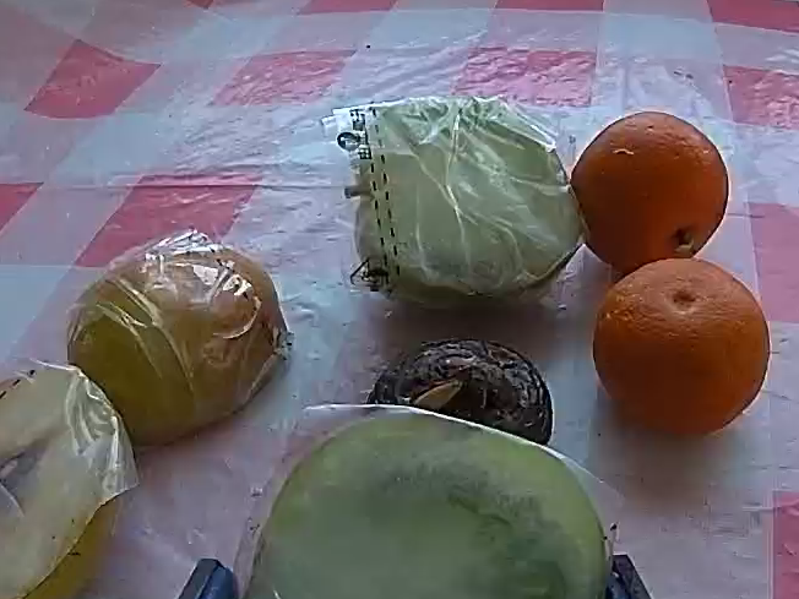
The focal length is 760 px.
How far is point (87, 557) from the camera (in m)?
0.147
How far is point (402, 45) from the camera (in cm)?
33.5
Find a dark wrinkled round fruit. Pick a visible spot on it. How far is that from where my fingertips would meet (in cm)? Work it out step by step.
Where the fingertips would meet: at (420, 596), depth ≈ 12.9 cm
Dark wrinkled round fruit: at (473, 380), depth ≈ 15.8 cm
Forward = object depth - fingertip depth = 15.8 - 12.9 = 2.9 cm
Right of the fingertips ≈ 1.1 cm
Down from the fingertips ≈ -3.8 cm
Total distance = sqrt(forward^2 + right^2 + down^2) = sqrt(2.9^2 + 1.1^2 + (-3.8)^2) = 4.9 cm
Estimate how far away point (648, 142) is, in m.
0.183
